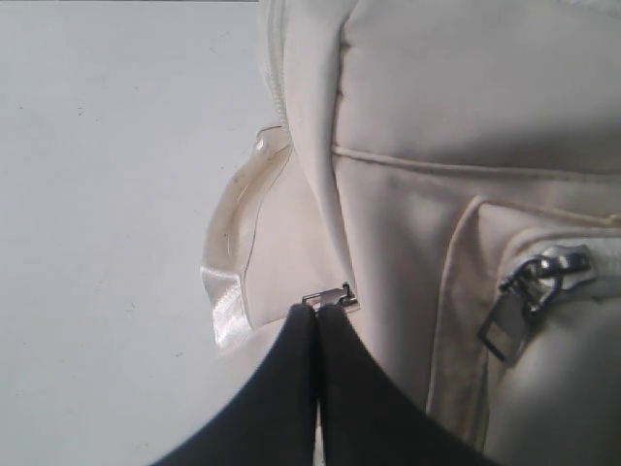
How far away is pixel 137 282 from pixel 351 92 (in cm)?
23.0

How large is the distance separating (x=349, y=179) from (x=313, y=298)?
4.07 inches

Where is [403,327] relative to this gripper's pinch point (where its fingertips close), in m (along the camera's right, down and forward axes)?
(0.025, 0.001, 0.014)

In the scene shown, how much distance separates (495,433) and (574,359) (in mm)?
32

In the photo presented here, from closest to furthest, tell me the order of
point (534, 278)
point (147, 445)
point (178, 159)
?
1. point (534, 278)
2. point (147, 445)
3. point (178, 159)

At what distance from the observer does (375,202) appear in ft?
0.416

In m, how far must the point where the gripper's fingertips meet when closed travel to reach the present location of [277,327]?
0.107

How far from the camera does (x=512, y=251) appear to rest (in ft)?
0.379

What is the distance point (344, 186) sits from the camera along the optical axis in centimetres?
13.0

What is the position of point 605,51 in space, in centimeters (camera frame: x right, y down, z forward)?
(6.8, -3.6, 11.0)

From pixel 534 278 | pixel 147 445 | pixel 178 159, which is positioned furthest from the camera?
pixel 178 159

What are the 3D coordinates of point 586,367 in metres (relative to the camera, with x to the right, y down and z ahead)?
(0.062, 0.035, 0.107)

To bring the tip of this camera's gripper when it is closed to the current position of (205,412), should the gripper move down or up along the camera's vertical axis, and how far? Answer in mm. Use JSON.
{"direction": "down", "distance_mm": 69}

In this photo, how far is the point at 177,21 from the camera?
62.5cm

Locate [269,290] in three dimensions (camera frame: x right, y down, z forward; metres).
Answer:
(-0.020, 0.039, 0.237)

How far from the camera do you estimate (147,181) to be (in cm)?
38.2

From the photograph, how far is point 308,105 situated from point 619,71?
7.5 cm

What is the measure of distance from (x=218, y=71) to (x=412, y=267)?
44.3 cm

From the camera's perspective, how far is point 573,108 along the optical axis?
111 millimetres

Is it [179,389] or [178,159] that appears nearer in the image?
[179,389]

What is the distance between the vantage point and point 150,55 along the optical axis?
0.553m

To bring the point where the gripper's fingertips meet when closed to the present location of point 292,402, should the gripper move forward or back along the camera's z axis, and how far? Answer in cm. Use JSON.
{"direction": "back", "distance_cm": 4.5}

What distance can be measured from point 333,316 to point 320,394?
0.018m

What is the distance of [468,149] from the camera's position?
117 millimetres

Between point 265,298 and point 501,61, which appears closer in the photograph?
point 501,61

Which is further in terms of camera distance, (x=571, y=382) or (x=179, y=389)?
(x=179, y=389)

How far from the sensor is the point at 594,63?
0.110 m
